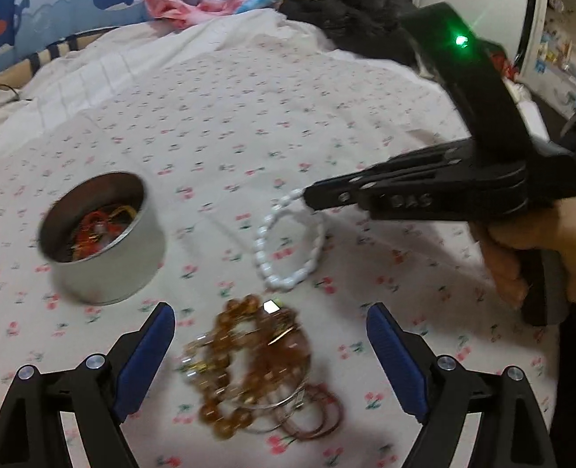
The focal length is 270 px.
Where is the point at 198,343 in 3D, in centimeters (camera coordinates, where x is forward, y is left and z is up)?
(15.0, 5.4, -6.7)

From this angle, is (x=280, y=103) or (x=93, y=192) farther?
(x=280, y=103)

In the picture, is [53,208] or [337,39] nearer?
[53,208]

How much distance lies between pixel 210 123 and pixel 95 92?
0.348 metres

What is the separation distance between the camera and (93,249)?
17.2cm

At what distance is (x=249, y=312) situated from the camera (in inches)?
6.42

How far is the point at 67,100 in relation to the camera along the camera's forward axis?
36.3 centimetres

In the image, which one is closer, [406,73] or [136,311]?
[136,311]

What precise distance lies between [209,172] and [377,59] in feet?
2.198

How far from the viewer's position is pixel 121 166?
0.251 metres

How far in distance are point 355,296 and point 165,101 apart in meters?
0.378

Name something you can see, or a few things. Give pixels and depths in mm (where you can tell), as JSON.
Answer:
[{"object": "white bead bracelet", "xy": [291, 246]}, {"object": "round metal tin", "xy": [102, 238], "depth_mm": 179}]

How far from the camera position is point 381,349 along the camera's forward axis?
0.309 feet

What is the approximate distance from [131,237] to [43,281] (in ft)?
0.358

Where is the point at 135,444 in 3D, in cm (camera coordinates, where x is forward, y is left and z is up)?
(9.9, 8.2, -11.8)

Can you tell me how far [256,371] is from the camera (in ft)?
0.455

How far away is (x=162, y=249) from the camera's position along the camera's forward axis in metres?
0.188

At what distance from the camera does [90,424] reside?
0.040m
